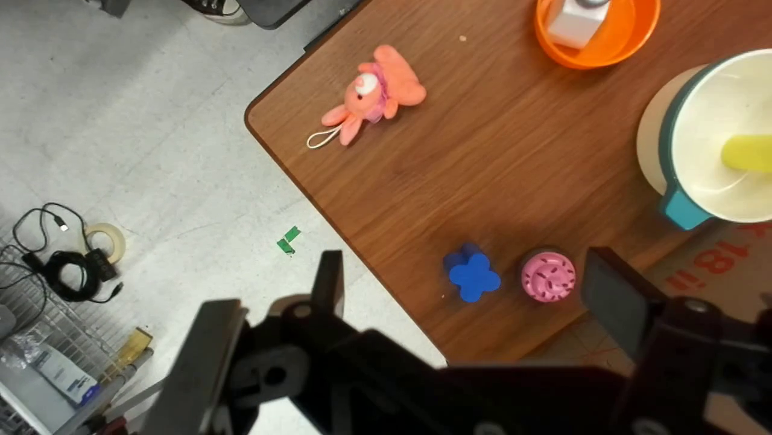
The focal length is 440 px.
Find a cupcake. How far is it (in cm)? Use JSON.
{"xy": [549, 277], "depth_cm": 35.8}
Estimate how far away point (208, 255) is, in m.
1.16
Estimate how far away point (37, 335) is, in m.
1.07
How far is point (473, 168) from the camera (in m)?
0.39
